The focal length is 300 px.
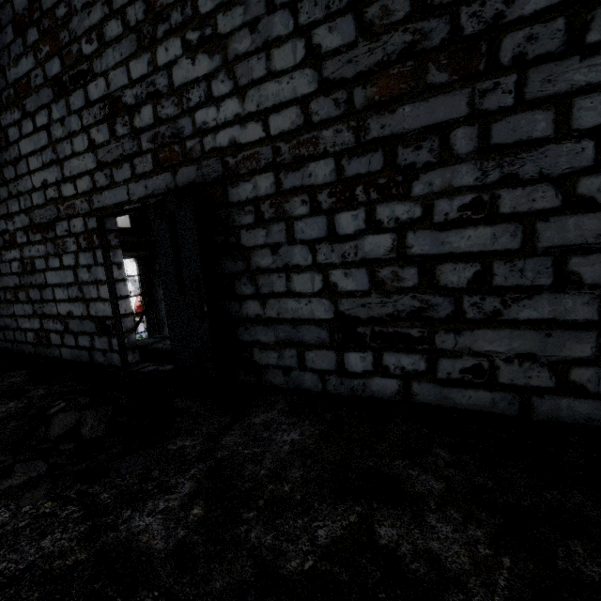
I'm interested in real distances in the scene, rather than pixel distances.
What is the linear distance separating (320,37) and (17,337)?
7035mm

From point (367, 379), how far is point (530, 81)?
2498mm

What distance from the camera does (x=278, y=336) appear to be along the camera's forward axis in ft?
10.4

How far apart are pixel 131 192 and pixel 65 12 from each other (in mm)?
2392

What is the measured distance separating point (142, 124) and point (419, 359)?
3.94 metres

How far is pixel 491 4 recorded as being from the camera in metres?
2.00

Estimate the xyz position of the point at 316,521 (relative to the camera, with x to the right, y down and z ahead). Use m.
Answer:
(0.09, 1.18, 1.60)

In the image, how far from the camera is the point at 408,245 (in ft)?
8.09

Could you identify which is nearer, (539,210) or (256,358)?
(539,210)

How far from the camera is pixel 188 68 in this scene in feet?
10.2

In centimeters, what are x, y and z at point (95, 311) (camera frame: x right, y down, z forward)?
(-306, 16, 449)

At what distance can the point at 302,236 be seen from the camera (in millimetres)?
2854

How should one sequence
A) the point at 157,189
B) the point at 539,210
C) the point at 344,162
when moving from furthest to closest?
the point at 157,189, the point at 344,162, the point at 539,210

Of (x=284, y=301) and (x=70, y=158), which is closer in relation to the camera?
(x=284, y=301)

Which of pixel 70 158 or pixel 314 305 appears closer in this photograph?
pixel 314 305

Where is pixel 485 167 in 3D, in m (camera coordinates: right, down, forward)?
(1.33, -0.95, 2.16)

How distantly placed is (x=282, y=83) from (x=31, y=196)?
4561mm

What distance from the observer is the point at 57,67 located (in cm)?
397

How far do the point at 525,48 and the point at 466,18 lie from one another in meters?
0.45

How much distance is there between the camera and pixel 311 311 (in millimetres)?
2943

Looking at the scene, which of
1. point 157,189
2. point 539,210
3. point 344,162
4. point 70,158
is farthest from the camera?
point 70,158

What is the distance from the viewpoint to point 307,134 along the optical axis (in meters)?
2.68

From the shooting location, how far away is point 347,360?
286 centimetres
